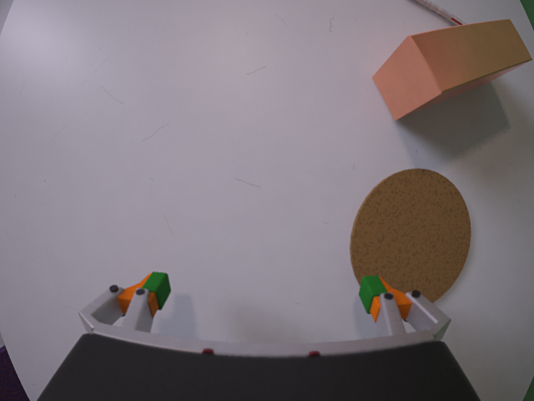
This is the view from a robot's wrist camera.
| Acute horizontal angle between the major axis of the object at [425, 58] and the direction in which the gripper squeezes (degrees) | 25 degrees |
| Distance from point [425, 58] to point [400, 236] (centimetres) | 10.3 cm |
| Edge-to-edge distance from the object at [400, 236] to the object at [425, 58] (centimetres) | 3.2 cm |
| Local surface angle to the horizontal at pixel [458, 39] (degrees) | 0 degrees |
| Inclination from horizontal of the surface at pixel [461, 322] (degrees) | 0 degrees |
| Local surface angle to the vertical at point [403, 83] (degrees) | 0 degrees |
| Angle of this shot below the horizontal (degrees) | 89 degrees |
